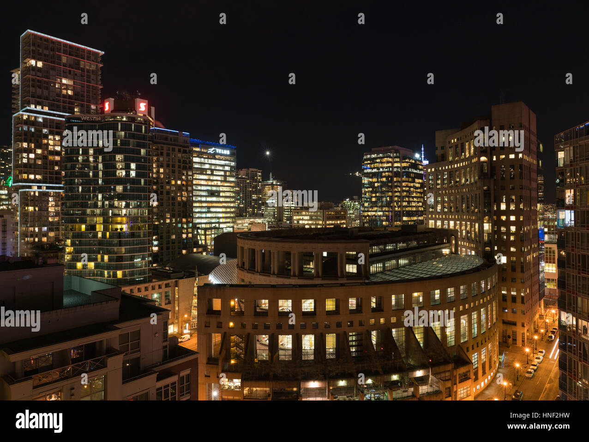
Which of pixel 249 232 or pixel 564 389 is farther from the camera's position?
pixel 249 232

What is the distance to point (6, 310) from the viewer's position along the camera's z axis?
22.2 m

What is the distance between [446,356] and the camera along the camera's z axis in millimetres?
41182

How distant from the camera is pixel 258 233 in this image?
2786 inches

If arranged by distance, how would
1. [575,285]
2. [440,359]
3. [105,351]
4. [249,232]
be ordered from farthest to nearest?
[249,232] → [440,359] → [575,285] → [105,351]

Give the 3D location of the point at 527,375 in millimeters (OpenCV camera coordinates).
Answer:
(36588, 24323, 56627)

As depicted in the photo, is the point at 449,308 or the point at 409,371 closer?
the point at 409,371

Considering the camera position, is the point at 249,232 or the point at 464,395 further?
the point at 249,232

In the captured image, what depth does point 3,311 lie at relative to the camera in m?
21.5

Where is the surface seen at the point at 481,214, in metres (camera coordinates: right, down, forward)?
(41.19, -1.50, 79.47)

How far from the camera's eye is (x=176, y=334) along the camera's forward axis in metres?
78.2

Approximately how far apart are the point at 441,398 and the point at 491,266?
76.9ft

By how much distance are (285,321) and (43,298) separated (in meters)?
22.5

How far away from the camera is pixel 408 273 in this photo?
172 feet

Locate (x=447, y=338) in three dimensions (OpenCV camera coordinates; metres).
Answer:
(18.77, 14.40, 44.16)

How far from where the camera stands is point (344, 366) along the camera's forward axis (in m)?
36.6

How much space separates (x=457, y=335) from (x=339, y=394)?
19.1 m

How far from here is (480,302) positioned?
1941 inches

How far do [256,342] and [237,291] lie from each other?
821cm

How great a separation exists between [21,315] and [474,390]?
5063cm

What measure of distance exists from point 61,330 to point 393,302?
32.4 m

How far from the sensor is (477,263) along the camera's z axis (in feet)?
195

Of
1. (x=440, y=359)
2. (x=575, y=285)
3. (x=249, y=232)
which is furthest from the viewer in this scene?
(x=249, y=232)
